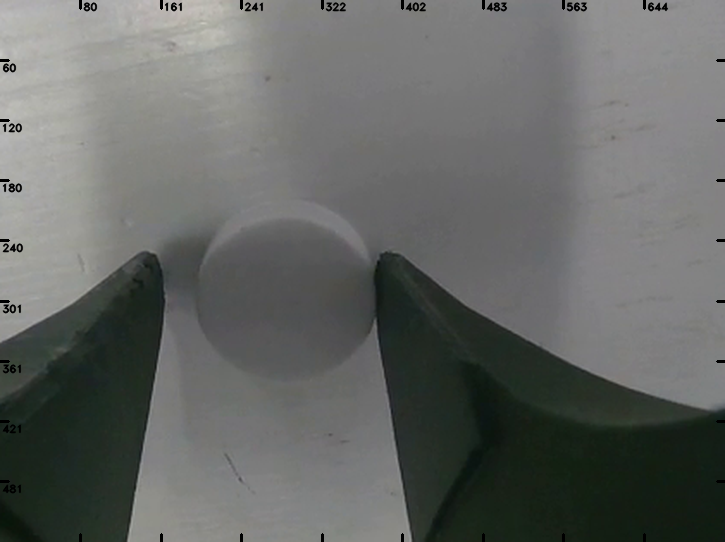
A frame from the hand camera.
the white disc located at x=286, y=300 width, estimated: 3.9 centimetres
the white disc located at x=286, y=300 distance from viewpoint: 14.5 centimetres
